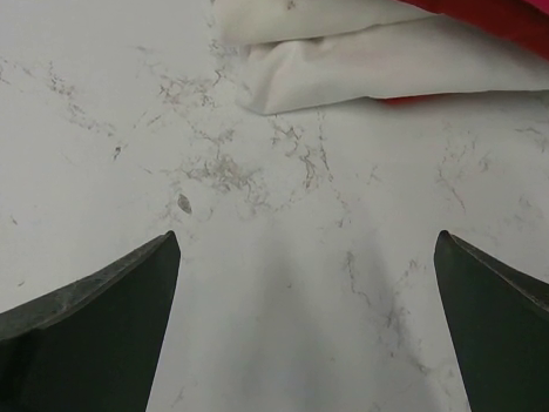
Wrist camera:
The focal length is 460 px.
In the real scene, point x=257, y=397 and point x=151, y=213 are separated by 108 mm, point to point.
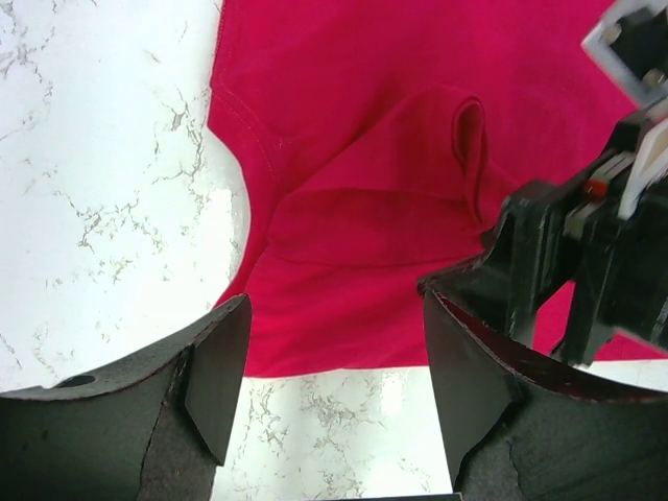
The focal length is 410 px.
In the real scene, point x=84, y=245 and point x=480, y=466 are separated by 267 mm, point to point.
